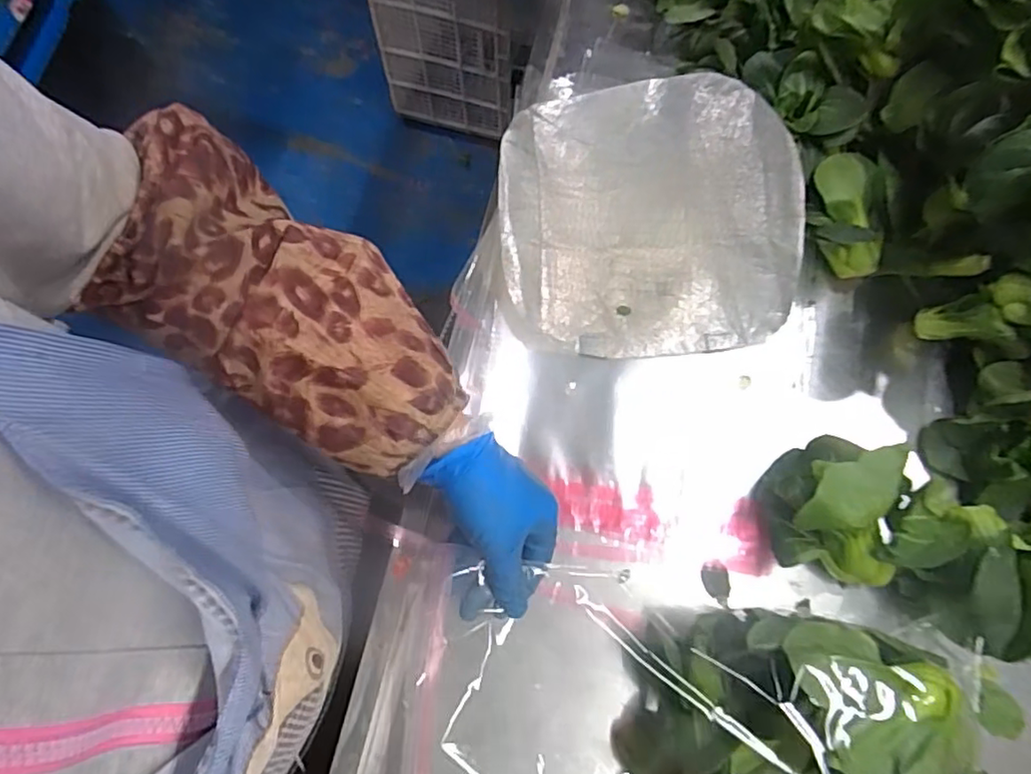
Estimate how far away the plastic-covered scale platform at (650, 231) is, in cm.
51.4
